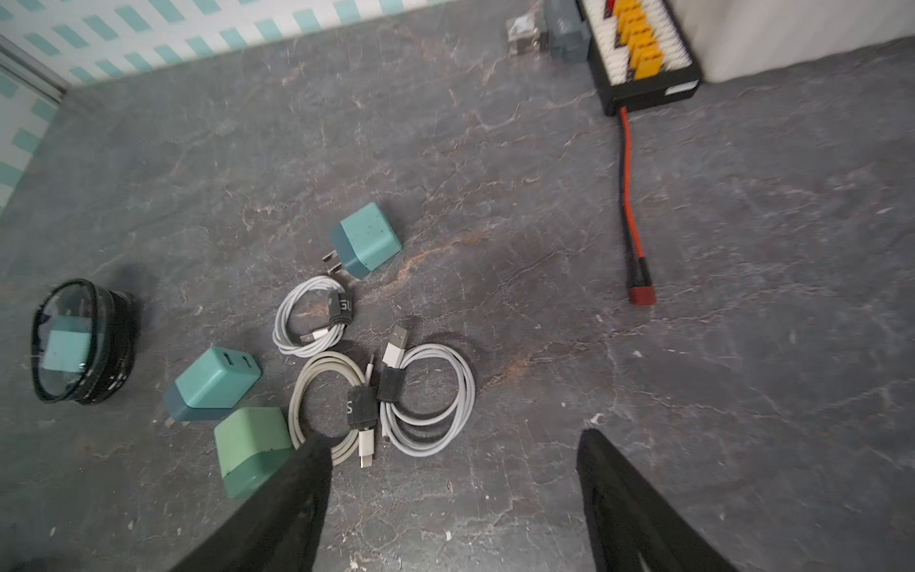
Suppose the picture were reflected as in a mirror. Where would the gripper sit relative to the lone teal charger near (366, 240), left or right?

Left.

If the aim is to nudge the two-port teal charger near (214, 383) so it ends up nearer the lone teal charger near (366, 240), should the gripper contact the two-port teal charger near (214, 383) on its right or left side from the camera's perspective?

Left.

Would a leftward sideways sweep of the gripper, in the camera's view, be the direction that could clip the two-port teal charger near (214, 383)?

Yes.

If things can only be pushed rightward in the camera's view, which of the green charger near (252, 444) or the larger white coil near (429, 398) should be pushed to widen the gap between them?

The larger white coil.

